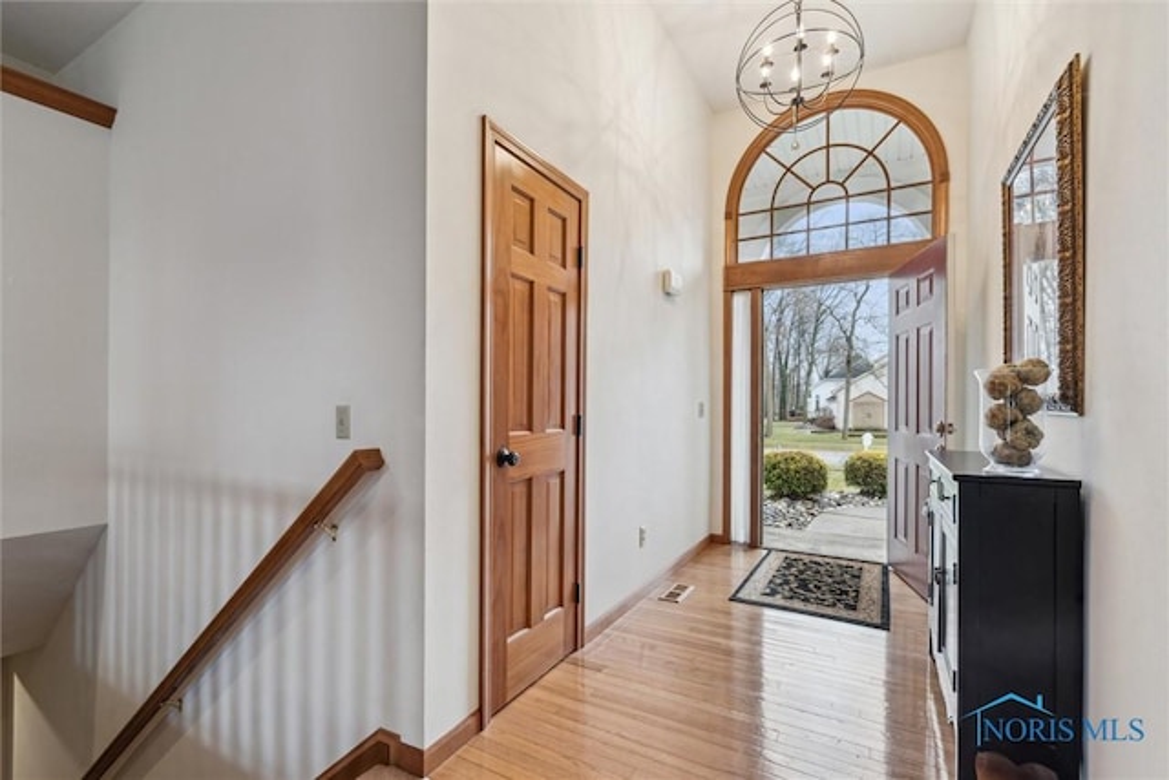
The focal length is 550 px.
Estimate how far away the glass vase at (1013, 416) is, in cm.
165.5
